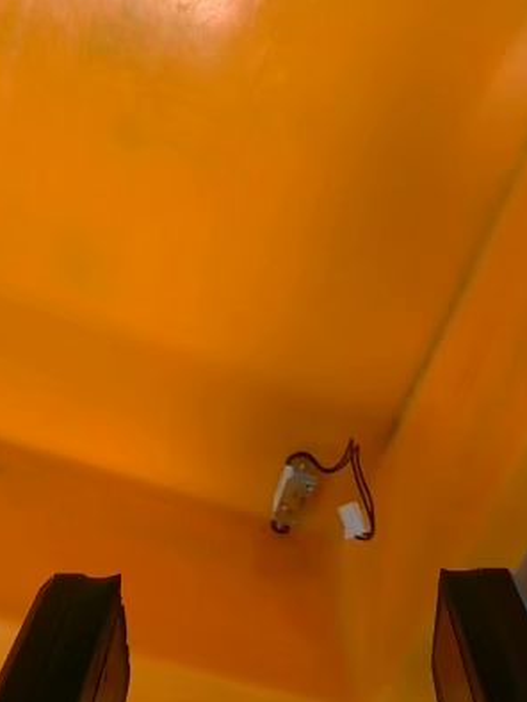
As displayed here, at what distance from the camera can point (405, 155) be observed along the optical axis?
8.09 inches

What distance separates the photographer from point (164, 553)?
237mm

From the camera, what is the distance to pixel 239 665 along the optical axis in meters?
0.211

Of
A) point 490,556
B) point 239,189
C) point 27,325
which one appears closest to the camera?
point 490,556

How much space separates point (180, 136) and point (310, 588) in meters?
0.154

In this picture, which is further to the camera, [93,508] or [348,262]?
[93,508]

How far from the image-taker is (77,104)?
20.0 cm

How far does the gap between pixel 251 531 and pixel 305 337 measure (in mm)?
74

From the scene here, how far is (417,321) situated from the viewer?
229 mm

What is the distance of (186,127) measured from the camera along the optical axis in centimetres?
20.3

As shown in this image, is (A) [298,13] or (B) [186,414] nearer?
(A) [298,13]

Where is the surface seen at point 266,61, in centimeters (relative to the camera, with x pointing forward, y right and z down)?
(19.4, 0.1, -8.4)

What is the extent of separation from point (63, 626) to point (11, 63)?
16.3cm

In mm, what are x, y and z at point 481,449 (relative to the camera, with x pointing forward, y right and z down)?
(190, 59, 26)

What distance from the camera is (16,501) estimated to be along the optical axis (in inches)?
9.18

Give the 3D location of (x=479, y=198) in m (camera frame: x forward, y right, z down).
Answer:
(0.211, 0.067, -0.047)

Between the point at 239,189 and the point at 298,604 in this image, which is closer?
the point at 239,189

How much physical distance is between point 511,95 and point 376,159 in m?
0.044

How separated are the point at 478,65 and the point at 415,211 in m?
0.047

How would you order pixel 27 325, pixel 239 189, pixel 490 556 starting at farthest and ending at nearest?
pixel 27 325 > pixel 239 189 > pixel 490 556

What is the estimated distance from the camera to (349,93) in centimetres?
19.8

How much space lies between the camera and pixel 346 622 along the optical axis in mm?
234

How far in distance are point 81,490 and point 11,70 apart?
0.138 meters
